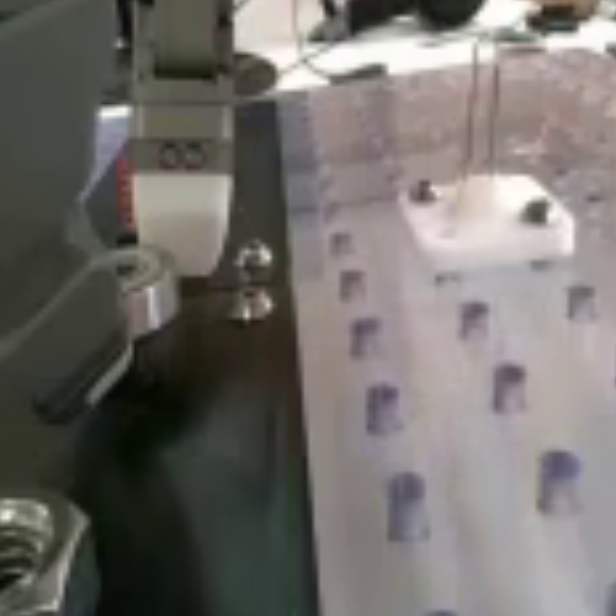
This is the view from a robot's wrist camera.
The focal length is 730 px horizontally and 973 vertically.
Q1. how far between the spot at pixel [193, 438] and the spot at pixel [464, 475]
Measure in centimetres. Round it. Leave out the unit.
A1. 4

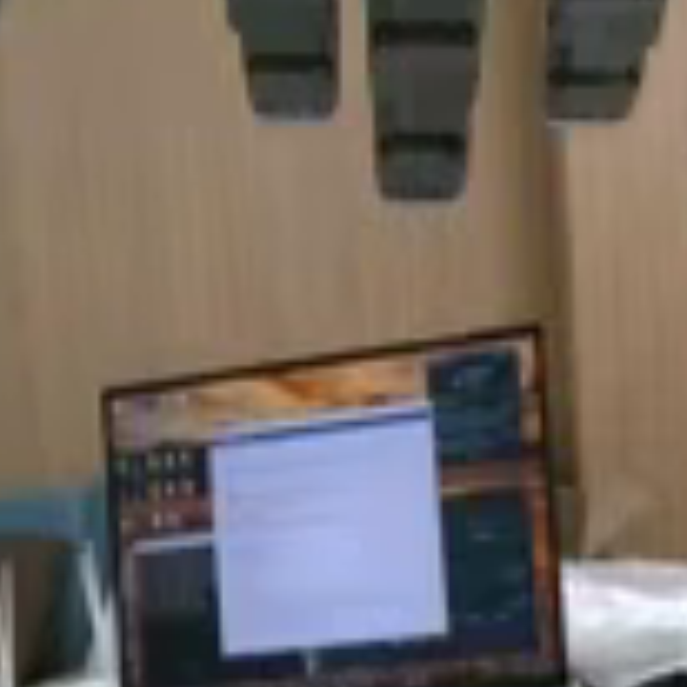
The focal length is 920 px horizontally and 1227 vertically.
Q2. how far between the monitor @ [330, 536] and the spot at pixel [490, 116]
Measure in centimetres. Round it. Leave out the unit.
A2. 179

